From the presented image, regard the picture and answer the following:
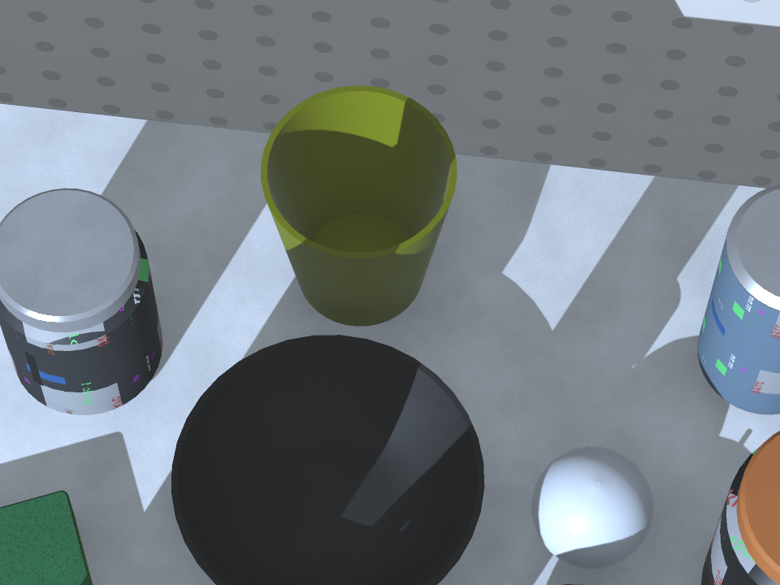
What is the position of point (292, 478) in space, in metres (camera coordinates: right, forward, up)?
(-0.047, 1.185, -0.089)

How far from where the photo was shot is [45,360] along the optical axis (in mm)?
1142

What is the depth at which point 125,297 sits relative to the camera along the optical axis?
1121 mm

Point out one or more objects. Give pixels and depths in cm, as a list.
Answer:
- cup [359,198]: 123.6 cm
- jar [77,302]: 111.0 cm

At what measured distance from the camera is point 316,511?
1.178 metres

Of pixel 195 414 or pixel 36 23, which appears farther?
pixel 36 23

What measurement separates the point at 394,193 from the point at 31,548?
25.0cm

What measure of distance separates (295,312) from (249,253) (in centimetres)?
4.0

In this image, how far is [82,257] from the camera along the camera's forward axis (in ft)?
3.674

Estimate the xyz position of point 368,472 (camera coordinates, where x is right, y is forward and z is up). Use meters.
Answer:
(-0.010, 1.187, -0.086)

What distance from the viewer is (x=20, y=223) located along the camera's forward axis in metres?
1.127

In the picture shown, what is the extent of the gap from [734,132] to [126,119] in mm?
416

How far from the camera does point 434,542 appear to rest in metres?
1.157

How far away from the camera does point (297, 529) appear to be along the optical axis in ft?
3.852

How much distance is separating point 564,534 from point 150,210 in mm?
279

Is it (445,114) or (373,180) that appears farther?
(445,114)

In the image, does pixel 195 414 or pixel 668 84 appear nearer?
pixel 195 414

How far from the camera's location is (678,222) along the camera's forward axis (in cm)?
125.0
